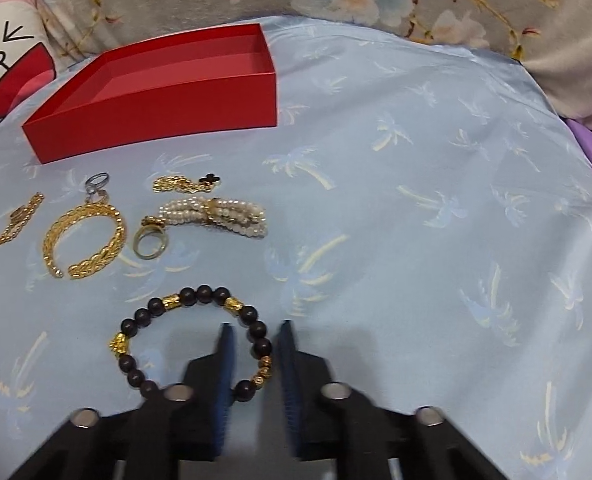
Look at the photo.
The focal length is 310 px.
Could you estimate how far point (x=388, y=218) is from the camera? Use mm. 178 millimeters
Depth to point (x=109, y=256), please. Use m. 0.148 meters
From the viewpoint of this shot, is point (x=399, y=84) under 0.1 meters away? no
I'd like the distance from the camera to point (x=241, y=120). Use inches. 9.4 inches
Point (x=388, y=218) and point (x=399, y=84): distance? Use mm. 220 millimeters
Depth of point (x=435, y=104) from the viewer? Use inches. 11.2 inches
